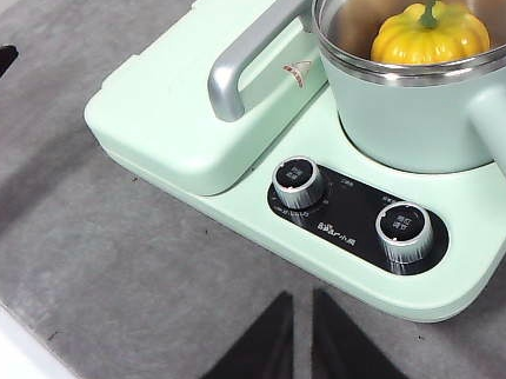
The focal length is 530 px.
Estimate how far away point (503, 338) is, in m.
0.34
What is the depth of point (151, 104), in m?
0.43
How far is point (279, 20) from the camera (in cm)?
39.3
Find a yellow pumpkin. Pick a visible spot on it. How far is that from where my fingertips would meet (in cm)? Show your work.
Where the fingertips would meet: at (304, 309), depth ≈ 12.3 cm
Yellow pumpkin: at (433, 33), depth ≈ 36.6 cm
Forward = object depth − fingertip depth = 36.6 − 12.3 = 24.3 cm
Right of the fingertips ≈ 9.1 cm
Down from the fingertips ≈ -13.2 cm
Distance = √(forward² + right² + down²) = √(24.3² + 9.1² + (-13.2)²) = 29.1 cm
